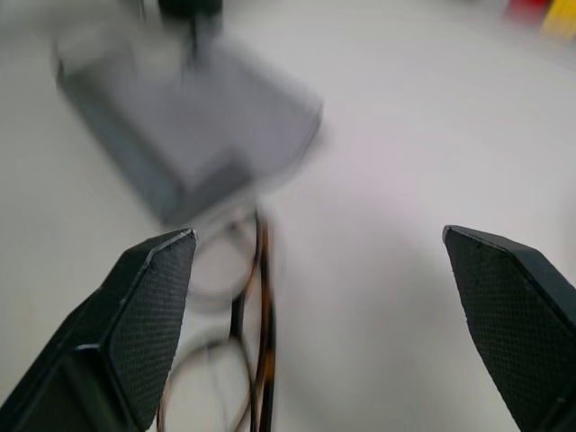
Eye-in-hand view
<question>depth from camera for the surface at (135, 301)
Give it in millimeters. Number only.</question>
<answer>65</answer>
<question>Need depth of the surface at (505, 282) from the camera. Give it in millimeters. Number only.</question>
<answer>73</answer>
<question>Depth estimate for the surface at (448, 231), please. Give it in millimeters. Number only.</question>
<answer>99</answer>
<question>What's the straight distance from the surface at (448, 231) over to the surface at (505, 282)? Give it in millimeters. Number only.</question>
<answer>28</answer>
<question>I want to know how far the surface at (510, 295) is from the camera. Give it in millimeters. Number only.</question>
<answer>71</answer>
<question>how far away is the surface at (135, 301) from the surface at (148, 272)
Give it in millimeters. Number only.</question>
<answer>7</answer>
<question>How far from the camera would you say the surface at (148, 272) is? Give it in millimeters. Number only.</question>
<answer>71</answer>
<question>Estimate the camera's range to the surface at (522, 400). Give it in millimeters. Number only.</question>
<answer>67</answer>
